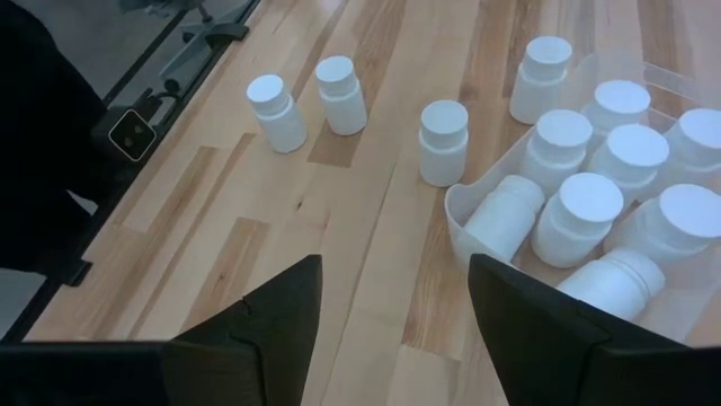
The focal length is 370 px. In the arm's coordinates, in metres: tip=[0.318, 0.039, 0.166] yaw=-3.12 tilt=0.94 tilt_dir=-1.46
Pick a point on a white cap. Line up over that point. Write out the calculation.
White cap: at (444, 116)
Going straight down, the gripper lands at: (409, 368)
Error right in the picture ≈ 0.040 m
Error up in the picture ≈ 0.168 m
Picture right, in the arm's axes = (cos(yaw), sin(yaw)) = (cos(-3.12), sin(-3.12)) = (-1.000, -0.022)
Picture up, in the arm's axes = (-sin(yaw), cos(yaw)) = (0.022, -1.000)
Move = error right × picture right + error up × picture up = 0.040 × (-1.000, -0.022) + 0.168 × (0.022, -1.000) = (-0.036, -0.169) m
Goal = tip + move = (0.318, 0.039) + (-0.036, -0.169) = (0.282, -0.130) m
Distance to move = √((-0.036)² + (-0.169)²) = 0.173 m
Lined up to begin with (within 0.02 m)? 0.173 ≥ 0.02, so no
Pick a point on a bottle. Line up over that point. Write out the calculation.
Bottle: at (282, 120)
Going straight down, the gripper lands at: (409, 368)
Error right in the picture ≈ -0.104 m
Error up in the picture ≈ 0.212 m
Picture right, in the arm's axes = (cos(yaw), sin(yaw)) = (cos(-3.12), sin(-3.12)) = (-1.000, -0.022)
Picture up, in the arm's axes = (-sin(yaw), cos(yaw)) = (0.022, -1.000)
Move = error right × picture right + error up × picture up = -0.104 × (-1.000, -0.022) + 0.212 × (0.022, -1.000) = (0.109, -0.210) m
Goal = tip + move = (0.318, 0.039) + (0.109, -0.210) = (0.427, -0.171) m
Distance to move = √(0.109² + (-0.210)²) = 0.237 m
Lined up to begin with (within 0.02 m)? 0.237 ≥ 0.02, so no
